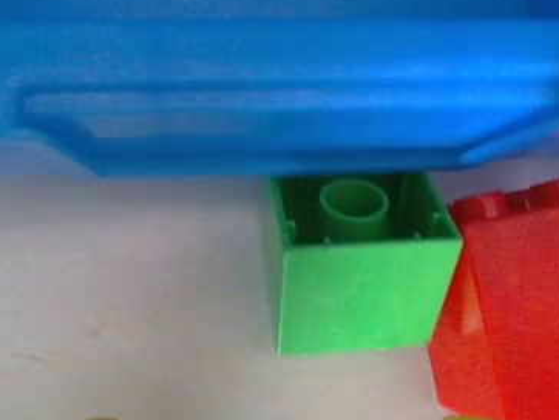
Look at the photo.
[request] Out of the red brick near [548, 309] and point [22, 94], which is closer in? Use a full sentence.
[reply] When the red brick near [548, 309] and point [22, 94] are compared by distance to the camera, the closer is point [22, 94].
[request] Out of the green brick near [362, 263] and point [0, 71], which is closer in? Use a full sentence.
[reply] When the green brick near [362, 263] and point [0, 71] are compared by distance to the camera, the closer is point [0, 71].
[request] Out of point [274, 51] and point [258, 258], which is closer in? Use a full sentence.
[reply] When point [274, 51] and point [258, 258] are compared by distance to the camera, the closer is point [274, 51].
